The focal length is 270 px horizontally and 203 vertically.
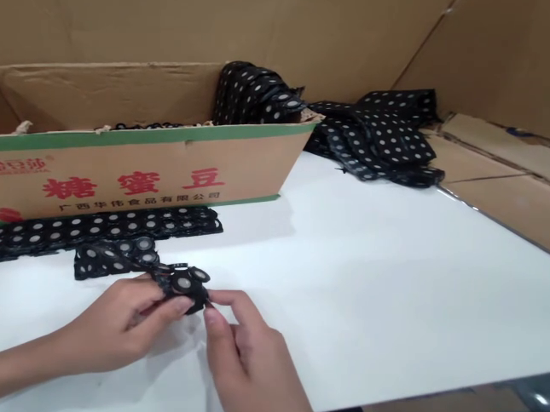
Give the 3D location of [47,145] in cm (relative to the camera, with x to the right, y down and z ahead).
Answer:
(-19.7, -7.1, 18.7)

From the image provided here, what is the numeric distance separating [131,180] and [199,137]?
0.100 metres

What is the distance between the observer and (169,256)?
0.966 ft

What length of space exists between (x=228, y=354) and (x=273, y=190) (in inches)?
10.37

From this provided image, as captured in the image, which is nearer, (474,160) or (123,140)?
(123,140)

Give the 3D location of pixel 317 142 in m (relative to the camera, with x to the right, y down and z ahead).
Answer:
(0.073, -0.157, 0.550)

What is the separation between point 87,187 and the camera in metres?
0.249

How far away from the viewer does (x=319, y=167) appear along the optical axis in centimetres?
52.1

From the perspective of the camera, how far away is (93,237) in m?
0.270

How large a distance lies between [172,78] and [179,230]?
351 mm

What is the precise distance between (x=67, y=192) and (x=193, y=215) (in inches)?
6.21

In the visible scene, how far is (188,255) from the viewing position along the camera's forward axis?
0.303 metres

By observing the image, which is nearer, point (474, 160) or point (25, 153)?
point (25, 153)

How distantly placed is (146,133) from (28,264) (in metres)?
0.232

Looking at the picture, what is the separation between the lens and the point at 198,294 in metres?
0.213

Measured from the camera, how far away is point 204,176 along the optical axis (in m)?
0.304

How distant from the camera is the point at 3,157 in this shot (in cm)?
17.9

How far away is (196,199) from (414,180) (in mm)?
350

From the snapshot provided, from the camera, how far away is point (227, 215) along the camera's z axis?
370 millimetres

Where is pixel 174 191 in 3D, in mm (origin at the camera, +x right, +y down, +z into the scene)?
(-118, -22, 311)
